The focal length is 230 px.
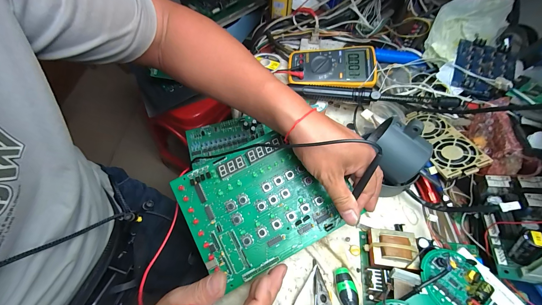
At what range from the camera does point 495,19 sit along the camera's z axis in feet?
1.508

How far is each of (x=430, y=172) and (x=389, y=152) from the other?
85 mm

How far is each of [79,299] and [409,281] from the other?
0.409 meters

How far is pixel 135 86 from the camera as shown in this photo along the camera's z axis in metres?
1.446

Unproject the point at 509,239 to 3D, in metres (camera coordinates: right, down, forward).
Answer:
(0.310, 0.113, 0.299)

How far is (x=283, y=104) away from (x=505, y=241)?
1.127 ft

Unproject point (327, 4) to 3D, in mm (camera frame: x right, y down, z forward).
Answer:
(159, -414, 645)

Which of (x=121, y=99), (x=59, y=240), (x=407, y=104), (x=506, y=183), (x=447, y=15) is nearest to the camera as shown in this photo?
(x=59, y=240)

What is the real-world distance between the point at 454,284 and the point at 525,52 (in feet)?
1.660

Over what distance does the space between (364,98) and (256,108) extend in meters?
0.239

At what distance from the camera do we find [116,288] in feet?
0.988

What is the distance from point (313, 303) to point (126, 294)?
256 millimetres

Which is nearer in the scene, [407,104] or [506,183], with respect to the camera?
[506,183]

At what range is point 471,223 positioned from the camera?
1.182 feet

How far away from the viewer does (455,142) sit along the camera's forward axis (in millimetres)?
371

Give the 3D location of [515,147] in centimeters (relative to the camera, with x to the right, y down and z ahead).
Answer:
(33.7, -0.6, 31.7)

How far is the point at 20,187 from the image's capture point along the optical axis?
8.13 inches

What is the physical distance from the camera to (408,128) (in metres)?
0.317

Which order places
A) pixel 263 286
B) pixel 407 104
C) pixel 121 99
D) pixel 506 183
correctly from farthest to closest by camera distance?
pixel 121 99 > pixel 407 104 > pixel 506 183 > pixel 263 286

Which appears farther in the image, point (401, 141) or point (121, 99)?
point (121, 99)

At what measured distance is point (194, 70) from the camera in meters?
0.283

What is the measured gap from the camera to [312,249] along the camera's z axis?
332 mm
